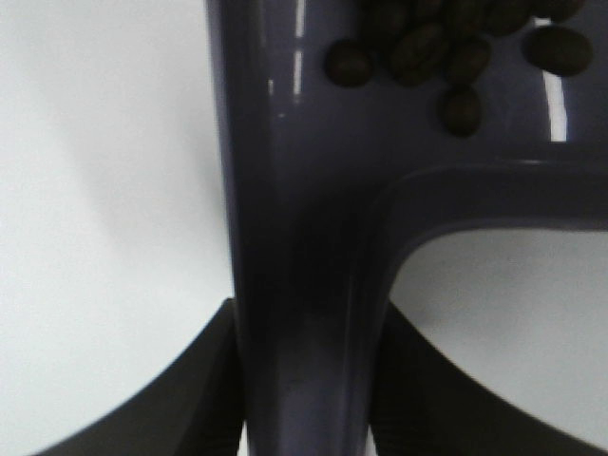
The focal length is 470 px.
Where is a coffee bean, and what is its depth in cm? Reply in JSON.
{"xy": [349, 64], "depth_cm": 10.3}
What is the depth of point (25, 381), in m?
0.195
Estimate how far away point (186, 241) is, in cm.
14.3
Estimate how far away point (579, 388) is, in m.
0.143
